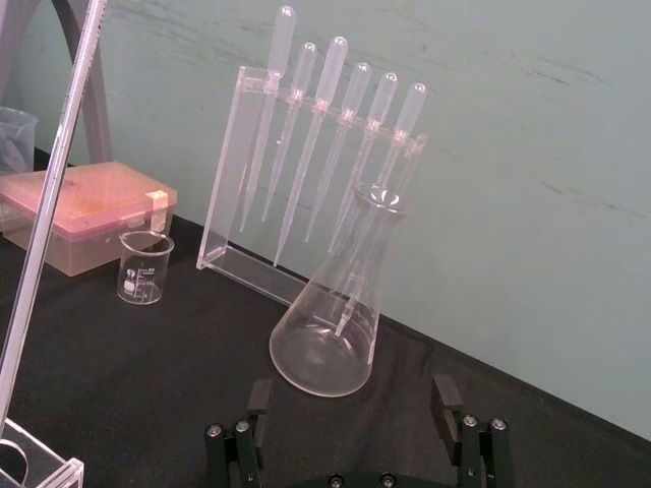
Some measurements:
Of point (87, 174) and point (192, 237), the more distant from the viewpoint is point (192, 237).
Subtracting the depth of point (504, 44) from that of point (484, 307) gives 4.8 inches.
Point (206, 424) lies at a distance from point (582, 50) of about 23.5 inches.
